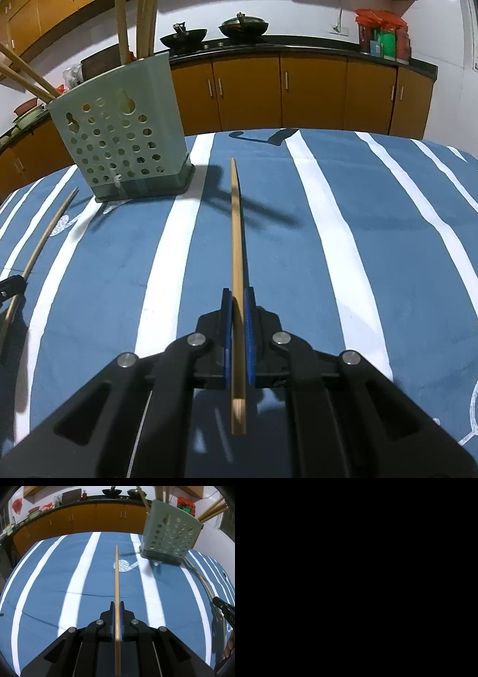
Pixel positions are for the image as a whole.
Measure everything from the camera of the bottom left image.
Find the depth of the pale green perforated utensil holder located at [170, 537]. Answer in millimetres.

159mm

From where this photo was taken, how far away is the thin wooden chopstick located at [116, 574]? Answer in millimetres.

161mm

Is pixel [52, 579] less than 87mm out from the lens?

No

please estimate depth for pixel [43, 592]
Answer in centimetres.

13.0cm

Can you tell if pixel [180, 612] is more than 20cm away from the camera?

No

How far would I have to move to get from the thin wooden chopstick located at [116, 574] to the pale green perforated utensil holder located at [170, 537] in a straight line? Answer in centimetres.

14.6cm

